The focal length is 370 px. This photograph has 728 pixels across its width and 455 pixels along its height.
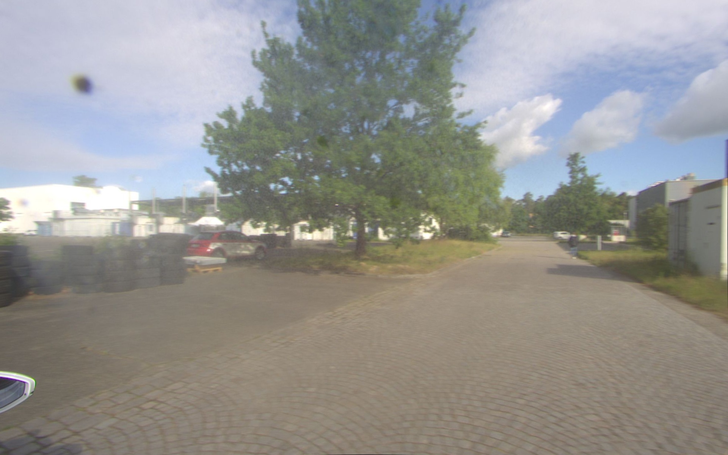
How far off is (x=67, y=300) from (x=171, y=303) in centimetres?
228

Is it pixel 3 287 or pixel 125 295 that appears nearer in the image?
pixel 3 287

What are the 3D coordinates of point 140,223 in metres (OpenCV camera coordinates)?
(-44.70, -2.13, 74.13)

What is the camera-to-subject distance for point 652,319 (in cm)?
651

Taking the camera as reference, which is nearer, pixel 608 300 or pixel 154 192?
pixel 608 300

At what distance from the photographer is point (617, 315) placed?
6.84 m

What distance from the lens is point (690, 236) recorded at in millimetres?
12068

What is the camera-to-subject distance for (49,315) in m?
6.36

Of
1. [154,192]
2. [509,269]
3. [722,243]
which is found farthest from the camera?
[154,192]

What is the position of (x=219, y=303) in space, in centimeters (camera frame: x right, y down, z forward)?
(-298, 137, 767)

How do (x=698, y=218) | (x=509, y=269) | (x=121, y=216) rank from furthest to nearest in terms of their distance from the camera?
(x=121, y=216) → (x=509, y=269) → (x=698, y=218)

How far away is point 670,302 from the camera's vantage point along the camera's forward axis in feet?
26.8

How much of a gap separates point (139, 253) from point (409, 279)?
7911 millimetres

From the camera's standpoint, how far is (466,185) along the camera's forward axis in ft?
99.8

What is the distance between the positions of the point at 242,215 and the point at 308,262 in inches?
124

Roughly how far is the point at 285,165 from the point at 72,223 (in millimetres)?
86688

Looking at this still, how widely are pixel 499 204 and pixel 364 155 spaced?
2659 cm

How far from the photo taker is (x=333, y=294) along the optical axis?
906 centimetres

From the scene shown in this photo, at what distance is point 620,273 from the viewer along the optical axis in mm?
14100

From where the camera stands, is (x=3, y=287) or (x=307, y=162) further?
(x=307, y=162)

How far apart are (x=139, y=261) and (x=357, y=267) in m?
6.94

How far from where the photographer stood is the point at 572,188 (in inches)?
2296

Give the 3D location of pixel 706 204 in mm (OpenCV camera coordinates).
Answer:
(9910, -827, 10799)
